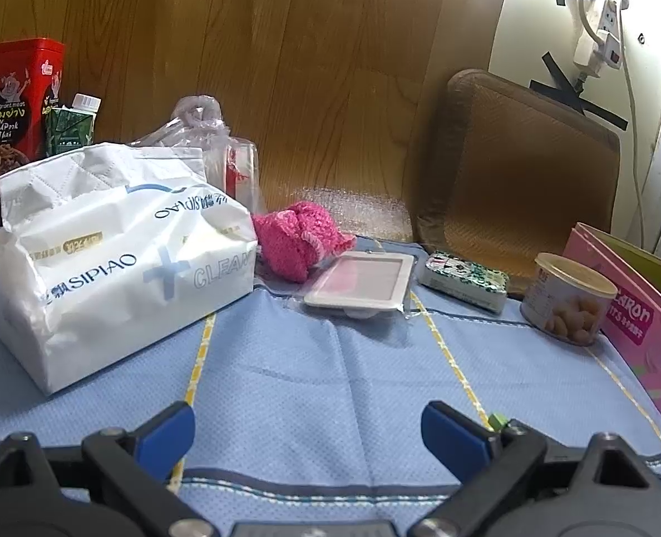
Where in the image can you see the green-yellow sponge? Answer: Not in view
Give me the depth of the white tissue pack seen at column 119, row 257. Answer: 189mm
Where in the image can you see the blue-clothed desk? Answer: column 330, row 373
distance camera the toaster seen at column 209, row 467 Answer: Not in frame
